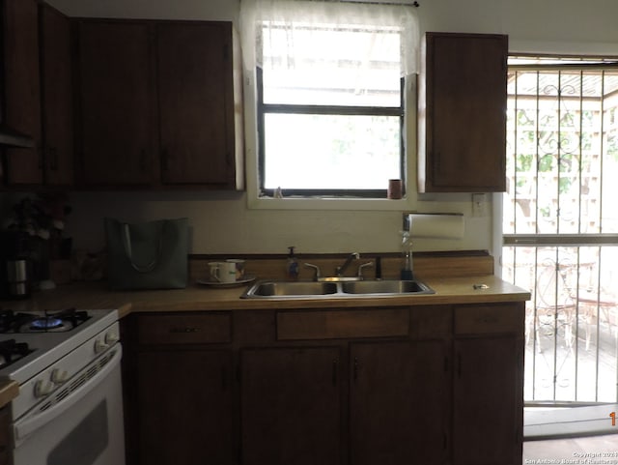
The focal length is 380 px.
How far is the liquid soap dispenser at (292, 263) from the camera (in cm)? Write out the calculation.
Edges: (293, 246), (293, 280)
Actual size parallel to the image plane ≈ 19.2 cm
Apparent size = 280 - 246 = 34 px
Depth = focal length · actual size / apparent size = 380 · 19.2 / 34 = 214.6 cm
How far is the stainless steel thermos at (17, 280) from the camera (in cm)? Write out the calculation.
Edges: (16, 259), (19, 298)
Actual size parallel to the image plane ≈ 17.6 cm
Apparent size = √((19 - 16)² + (298 - 259)²) = 39 px
Depth = focal length · actual size / apparent size = 380 · 17.6 / 39 = 171.5 cm
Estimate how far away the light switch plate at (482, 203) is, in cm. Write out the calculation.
Edges: (480, 193), (480, 217)
Actual size parallel to the image plane ≈ 14.7 cm
Apparent size = 217 - 193 = 24 px
Depth = focal length · actual size / apparent size = 380 · 14.7 / 24 = 232.8 cm
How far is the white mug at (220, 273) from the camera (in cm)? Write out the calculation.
Edges: (209, 272), (236, 272)
Actual size parallel to the image plane ≈ 14.0 cm
Apparent size = 236 - 209 = 27 px
Depth = focal length · actual size / apparent size = 380 · 14.0 / 27 = 197.0 cm
